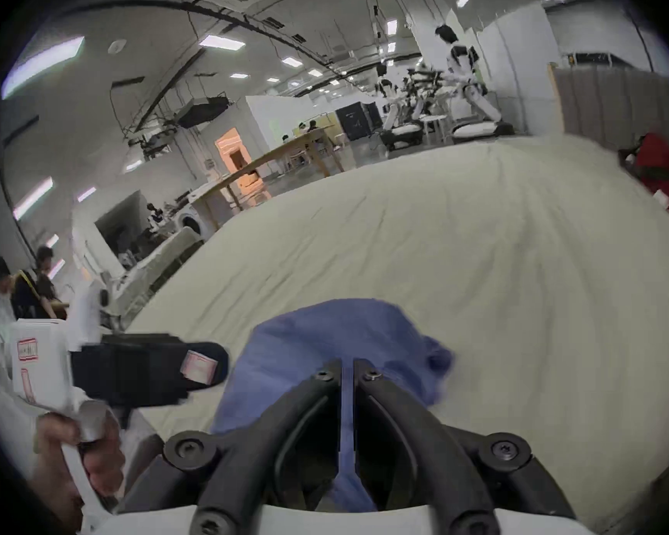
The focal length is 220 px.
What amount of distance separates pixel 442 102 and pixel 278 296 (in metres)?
3.930

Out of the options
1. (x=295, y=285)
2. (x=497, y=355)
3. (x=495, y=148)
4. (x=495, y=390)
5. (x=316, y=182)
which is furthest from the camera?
(x=316, y=182)

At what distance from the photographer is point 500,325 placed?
0.171 m

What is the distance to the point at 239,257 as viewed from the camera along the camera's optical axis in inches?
25.12

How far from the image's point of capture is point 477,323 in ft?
0.613

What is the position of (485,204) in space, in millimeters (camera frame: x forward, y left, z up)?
(342, -288, 122)

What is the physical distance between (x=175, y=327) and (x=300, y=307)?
1.327 feet

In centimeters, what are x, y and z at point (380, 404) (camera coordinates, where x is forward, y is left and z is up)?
(6.8, -1.6, -5.0)

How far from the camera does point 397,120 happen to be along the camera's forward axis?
311.2 cm

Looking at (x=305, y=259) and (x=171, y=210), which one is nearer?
(x=305, y=259)

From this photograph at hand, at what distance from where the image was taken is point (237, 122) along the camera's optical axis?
18.886ft

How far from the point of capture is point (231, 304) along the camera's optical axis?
1.386ft

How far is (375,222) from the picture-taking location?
0.449 metres

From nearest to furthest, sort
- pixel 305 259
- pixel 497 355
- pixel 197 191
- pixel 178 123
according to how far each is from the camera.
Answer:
1. pixel 497 355
2. pixel 305 259
3. pixel 197 191
4. pixel 178 123

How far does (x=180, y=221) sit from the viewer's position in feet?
8.114

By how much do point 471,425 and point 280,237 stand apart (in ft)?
1.983

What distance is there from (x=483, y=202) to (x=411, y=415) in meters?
0.428

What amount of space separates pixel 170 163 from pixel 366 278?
28.329 ft

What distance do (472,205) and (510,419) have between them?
37.0cm

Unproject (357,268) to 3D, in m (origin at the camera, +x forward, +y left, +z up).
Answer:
(0.346, -0.036, -0.002)

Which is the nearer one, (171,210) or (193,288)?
(193,288)

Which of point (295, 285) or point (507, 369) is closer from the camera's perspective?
point (507, 369)

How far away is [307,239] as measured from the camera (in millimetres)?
522
